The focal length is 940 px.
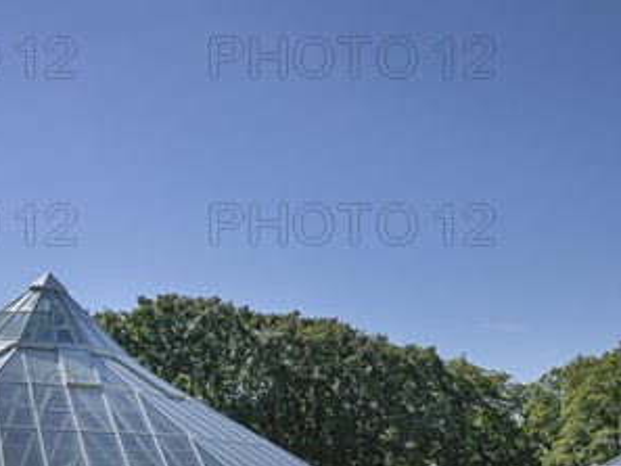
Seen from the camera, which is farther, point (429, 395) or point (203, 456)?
point (429, 395)

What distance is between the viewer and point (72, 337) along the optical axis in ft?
107

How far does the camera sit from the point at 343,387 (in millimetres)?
56117

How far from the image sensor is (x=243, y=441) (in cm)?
3106

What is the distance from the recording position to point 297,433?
55.9 meters

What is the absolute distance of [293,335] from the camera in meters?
56.3

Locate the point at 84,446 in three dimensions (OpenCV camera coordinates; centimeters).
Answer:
(-593, 566, 2547)

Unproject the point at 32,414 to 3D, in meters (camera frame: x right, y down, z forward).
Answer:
(-7.49, 4.96, 26.31)

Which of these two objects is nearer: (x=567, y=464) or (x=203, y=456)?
(x=203, y=456)

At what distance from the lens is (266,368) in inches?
2176

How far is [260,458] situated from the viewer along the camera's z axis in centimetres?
2994

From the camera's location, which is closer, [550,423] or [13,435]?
[13,435]

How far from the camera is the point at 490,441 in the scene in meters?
56.7

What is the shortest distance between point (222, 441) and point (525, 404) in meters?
34.7

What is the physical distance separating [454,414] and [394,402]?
12.7 ft

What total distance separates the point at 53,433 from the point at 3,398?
224cm

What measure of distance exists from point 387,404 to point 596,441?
13.2 meters

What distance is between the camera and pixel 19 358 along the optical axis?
30125mm

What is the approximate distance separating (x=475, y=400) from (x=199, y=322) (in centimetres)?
1808

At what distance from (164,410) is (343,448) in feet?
90.8

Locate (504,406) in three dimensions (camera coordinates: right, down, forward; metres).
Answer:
(12.87, 11.51, 61.03)
